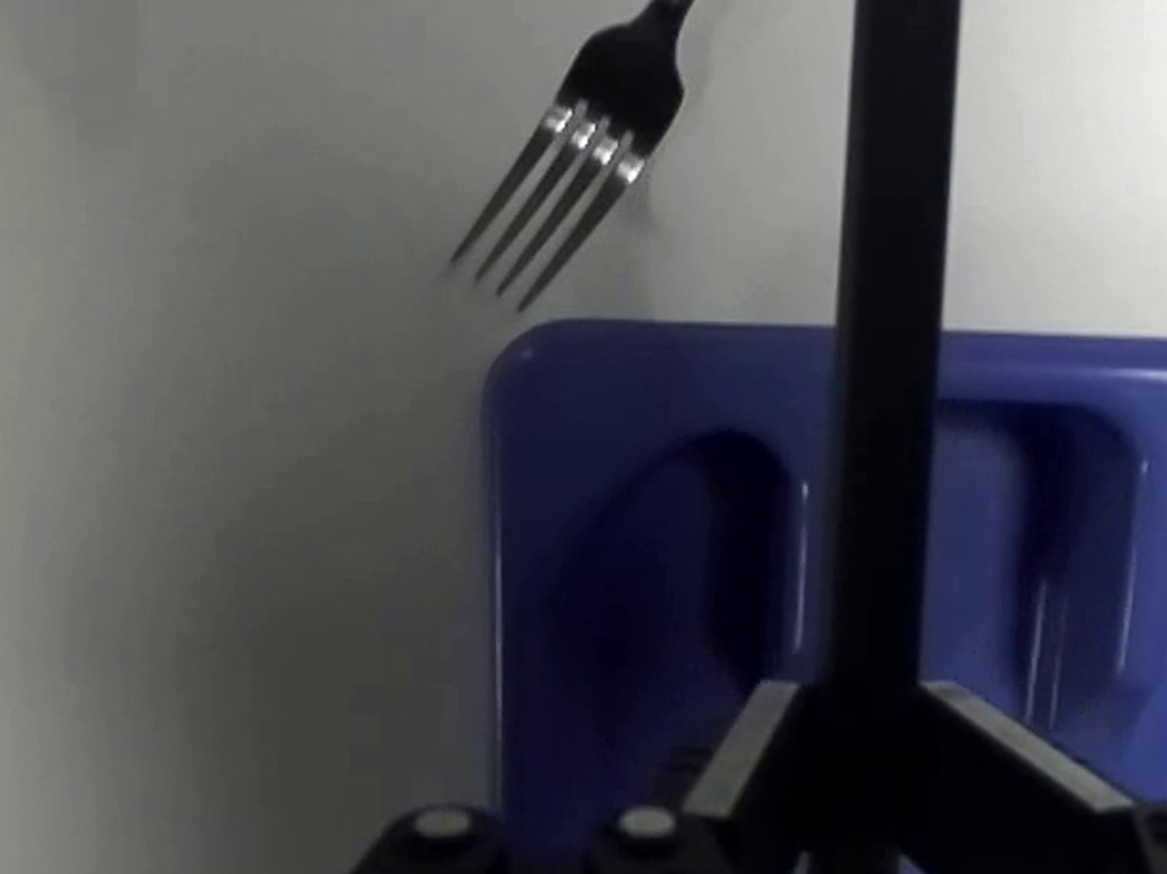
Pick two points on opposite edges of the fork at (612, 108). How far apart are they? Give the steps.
Real span ≈ 2.6 cm
Edges: (564, 78), (661, 138)
Span in the image = √((661 − 564)² + (138 − 78)²) = 114 px
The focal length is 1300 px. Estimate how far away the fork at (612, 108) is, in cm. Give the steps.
Depth = focal length × real span / span in the image = 1300 × 2.6 / 114 = 29.6 cm
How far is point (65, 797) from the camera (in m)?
0.372
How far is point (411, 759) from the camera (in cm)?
35.3
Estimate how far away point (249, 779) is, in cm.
36.1
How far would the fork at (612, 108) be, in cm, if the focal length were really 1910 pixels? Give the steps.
Depth = focal length × real span / span in the image = 1910 × 2.6 / 114 = 43.6 cm
